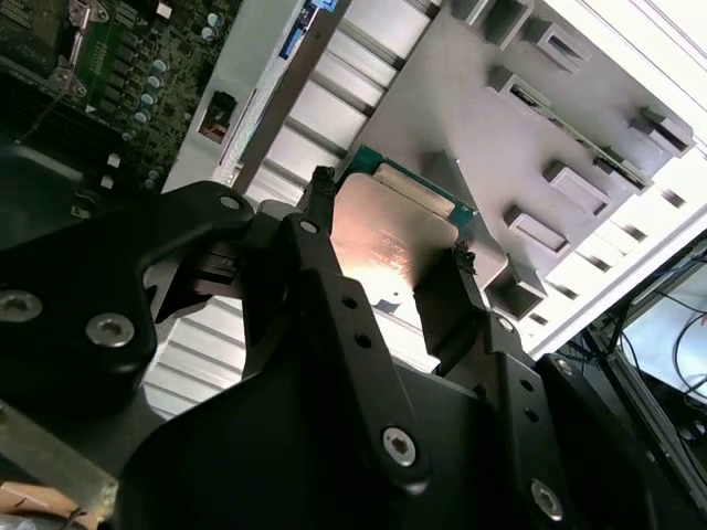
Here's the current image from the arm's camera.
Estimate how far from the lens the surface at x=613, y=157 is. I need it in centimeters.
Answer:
I'd estimate 32.7 cm.
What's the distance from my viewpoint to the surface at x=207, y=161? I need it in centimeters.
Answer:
Around 18.0 cm.
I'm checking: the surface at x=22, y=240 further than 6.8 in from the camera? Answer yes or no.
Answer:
yes
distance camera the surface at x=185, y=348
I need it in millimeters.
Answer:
Approximately 478 mm.
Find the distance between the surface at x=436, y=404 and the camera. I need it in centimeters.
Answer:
Maybe 8.3 cm.
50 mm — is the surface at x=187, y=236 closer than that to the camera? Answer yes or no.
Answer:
no
